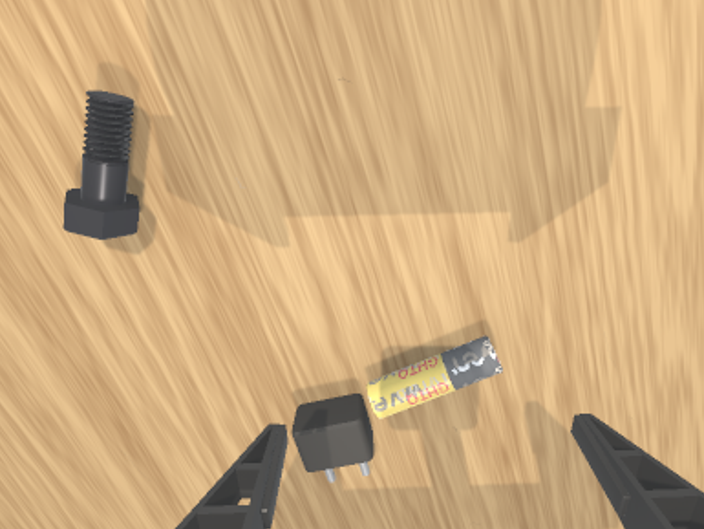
Depth check: which is nearer the camera, the plug @ (x=333, y=434) or the bolt @ (x=105, y=172)? the bolt
What's the camera's distance to the battery @ (x=434, y=377)? approximately 7.9 inches
Of pixel (x=575, y=262) and pixel (x=207, y=454), which lies nearer to the camera? pixel (x=575, y=262)
From the camera, how far is pixel (x=518, y=209)? approximately 7.2 inches
depth from camera for pixel (x=430, y=169) approximately 6.9 inches
What distance separates pixel (x=672, y=10) from the camera? approximately 5.8 inches
